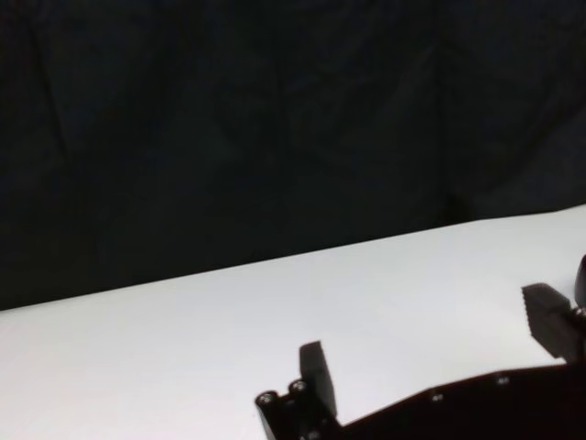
Input: For this image, is the surface at (175, 399) less than 19 centimeters away from the camera?
Output: nope
Input: what depth is the surface at (141, 354) at
In centimetres, please. Digits only.
Output: 43.3
Input: Is the surface at (556, 105) in excess of 40 centimeters from the lens?
Output: yep
Input: What is the Euclidean distance between the surface at (420, 289) and the surface at (138, 375)? In centimetres, please. Digits only.
Output: 23.3
Input: Which object, the surface at (260, 176) or the surface at (138, 375), has more distance to the camera?
Output: surface at (260, 176)
Input: Next: the surface at (415, 388) or the surface at (420, 289), which is closer to the camera?
Output: surface at (415, 388)
